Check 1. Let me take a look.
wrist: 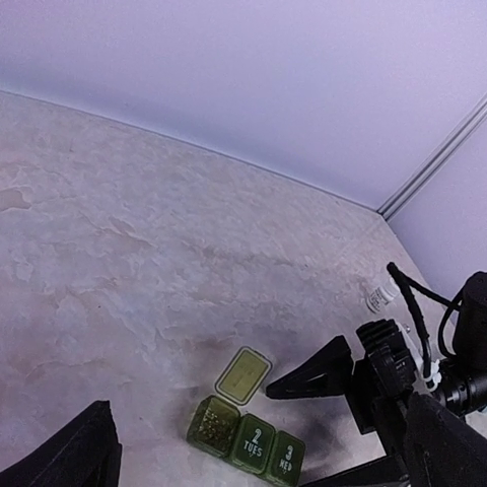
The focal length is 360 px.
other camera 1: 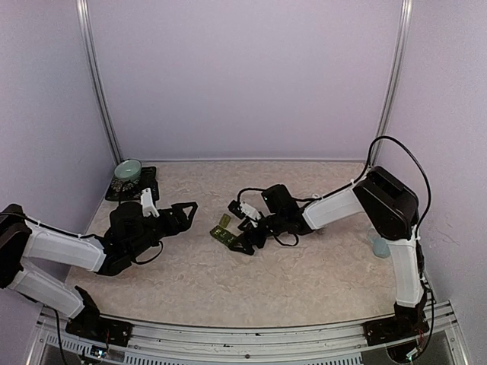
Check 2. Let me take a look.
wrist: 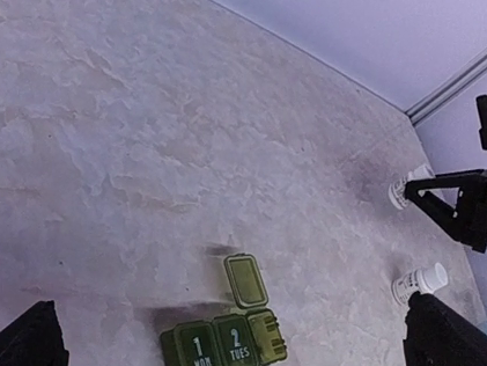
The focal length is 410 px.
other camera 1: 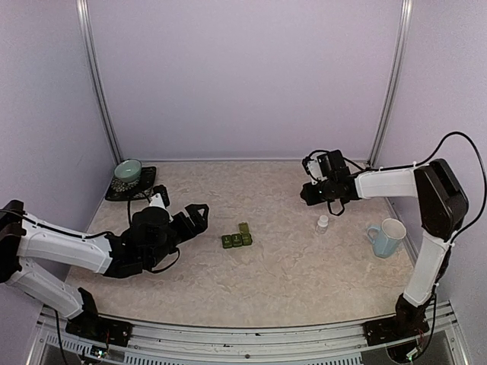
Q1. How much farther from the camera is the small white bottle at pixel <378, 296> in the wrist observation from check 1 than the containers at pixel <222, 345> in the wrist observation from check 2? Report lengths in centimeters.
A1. 26.4

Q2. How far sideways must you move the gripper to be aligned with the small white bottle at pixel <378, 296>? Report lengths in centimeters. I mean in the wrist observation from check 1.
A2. right: 17.4

